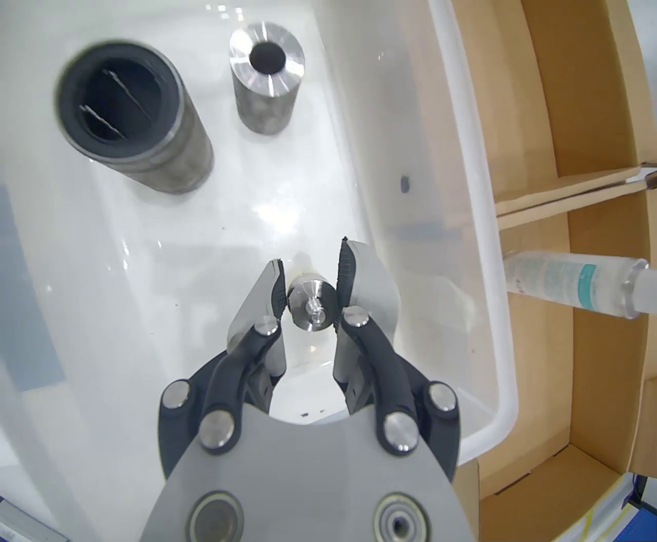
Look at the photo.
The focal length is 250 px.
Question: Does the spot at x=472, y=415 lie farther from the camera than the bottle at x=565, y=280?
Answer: nope

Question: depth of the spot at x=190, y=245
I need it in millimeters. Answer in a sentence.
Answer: The depth of the spot at x=190, y=245 is 168 millimeters.

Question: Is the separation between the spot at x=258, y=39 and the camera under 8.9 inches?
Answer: yep

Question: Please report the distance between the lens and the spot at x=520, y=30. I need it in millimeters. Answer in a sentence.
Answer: The depth of the spot at x=520, y=30 is 204 millimeters.

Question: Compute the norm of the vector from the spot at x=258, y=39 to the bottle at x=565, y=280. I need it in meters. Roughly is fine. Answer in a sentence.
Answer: The direct distance between the spot at x=258, y=39 and the bottle at x=565, y=280 works out to 0.25 meters.

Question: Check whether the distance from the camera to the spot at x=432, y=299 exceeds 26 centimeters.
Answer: nope

